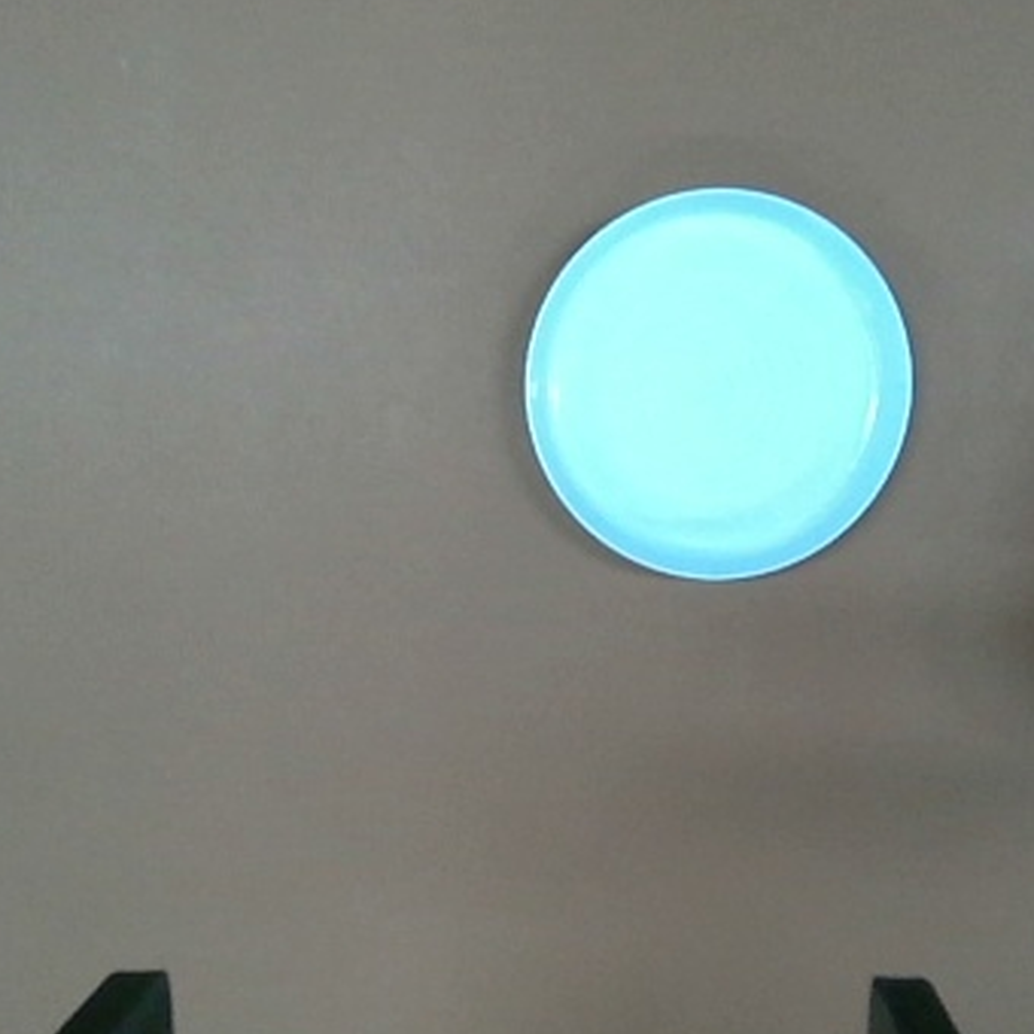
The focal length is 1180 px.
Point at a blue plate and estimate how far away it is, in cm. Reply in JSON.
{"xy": [722, 369], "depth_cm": 57.7}
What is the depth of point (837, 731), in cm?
61.1
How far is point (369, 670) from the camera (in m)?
0.604
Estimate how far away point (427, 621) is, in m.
0.601
